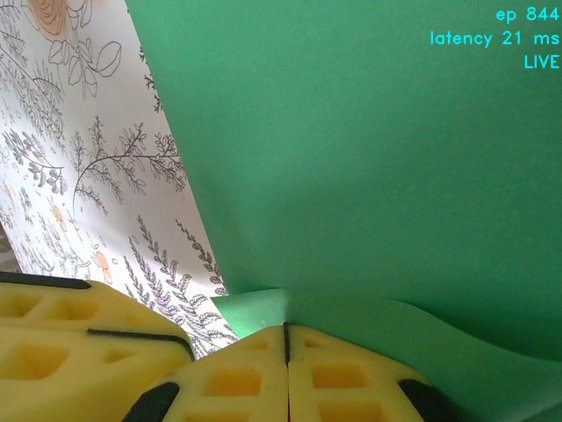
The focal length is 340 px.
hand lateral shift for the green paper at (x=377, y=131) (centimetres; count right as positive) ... +1.4
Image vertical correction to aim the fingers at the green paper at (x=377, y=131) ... up
